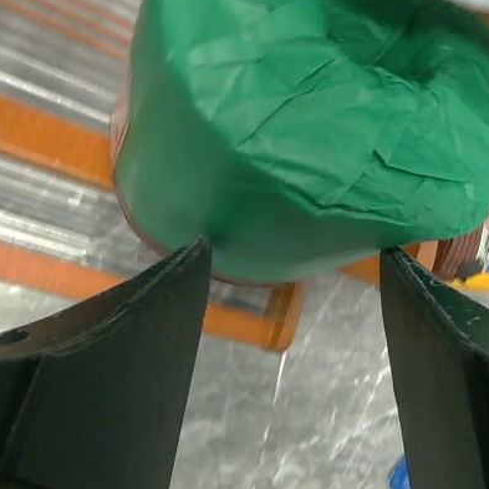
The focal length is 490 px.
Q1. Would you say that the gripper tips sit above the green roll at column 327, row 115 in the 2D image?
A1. no

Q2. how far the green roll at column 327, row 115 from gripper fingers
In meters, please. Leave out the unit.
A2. 0.056

